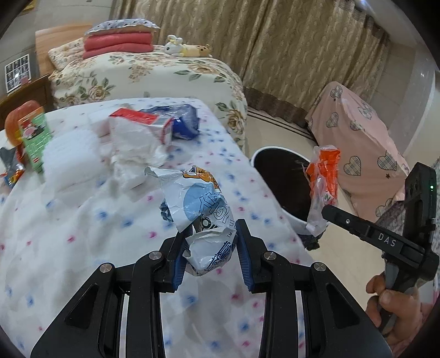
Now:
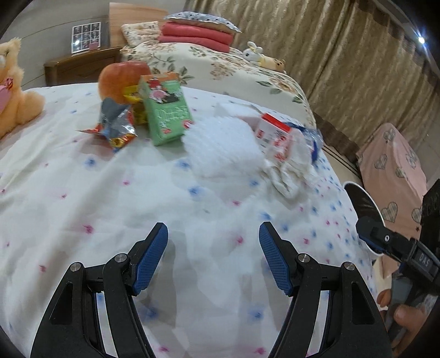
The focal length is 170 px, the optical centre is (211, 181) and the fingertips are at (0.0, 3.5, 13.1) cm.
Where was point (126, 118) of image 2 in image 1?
[17, 158]
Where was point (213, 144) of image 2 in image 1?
[49, 163]
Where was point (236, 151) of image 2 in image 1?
[64, 162]
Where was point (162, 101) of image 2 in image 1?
[31, 136]
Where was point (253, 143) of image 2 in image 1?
[81, 149]
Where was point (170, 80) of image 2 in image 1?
[37, 115]
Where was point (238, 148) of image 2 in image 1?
[66, 159]
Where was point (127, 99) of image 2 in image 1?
[19, 140]
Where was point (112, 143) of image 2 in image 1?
[10, 181]
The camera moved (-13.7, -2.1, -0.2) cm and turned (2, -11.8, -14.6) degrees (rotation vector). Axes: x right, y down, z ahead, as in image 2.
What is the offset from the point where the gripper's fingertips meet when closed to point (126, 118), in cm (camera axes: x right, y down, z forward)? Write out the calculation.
Match in image 1: (17, 158)
Lens distortion: too large to triangulate
Depth by eye ~ 16.9 cm
Right of the camera ~ -9.8 cm
Down from the camera ~ -7.3 cm
Offset = (right, down, depth) - fingertips = (-9.8, -7.3, 16.9) - (0.0, 3.5, 13.1) = (-9.8, -10.8, 3.8) cm
Is that point where the fingertips would close? no
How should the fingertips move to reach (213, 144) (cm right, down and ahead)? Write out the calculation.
Match in image 1: (49, 163)
Lens distortion: too large to triangulate
Depth by eye ~ 15.4 cm
Right of the camera = (x - centre x) * depth / focal length = (213 - 211) * 15.4 / 170 = 0.2 cm
Down from the camera = (y - centre y) * depth / focal length = (144 - 181) * 15.4 / 170 = -3.4 cm
Offset = (right, down, depth) - fingertips = (0.2, -3.4, 15.4) - (0.0, 3.5, 13.1) = (0.2, -6.9, 2.3) cm
Is that point where the fingertips would close? no
